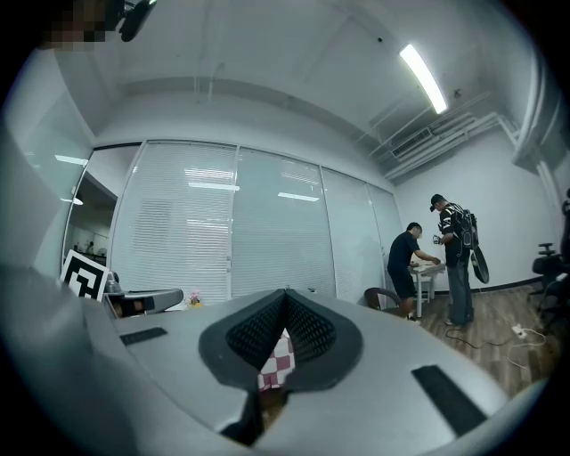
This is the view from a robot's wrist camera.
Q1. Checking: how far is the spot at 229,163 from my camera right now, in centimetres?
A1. 128.1 centimetres

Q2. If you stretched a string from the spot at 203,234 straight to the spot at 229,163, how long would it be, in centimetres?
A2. 78.1 centimetres

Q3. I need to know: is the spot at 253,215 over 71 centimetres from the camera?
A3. Yes

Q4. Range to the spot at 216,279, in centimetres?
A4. 97.5 centimetres

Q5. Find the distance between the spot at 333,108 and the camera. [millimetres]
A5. 1718 millimetres

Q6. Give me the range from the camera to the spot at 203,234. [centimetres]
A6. 102.5 centimetres

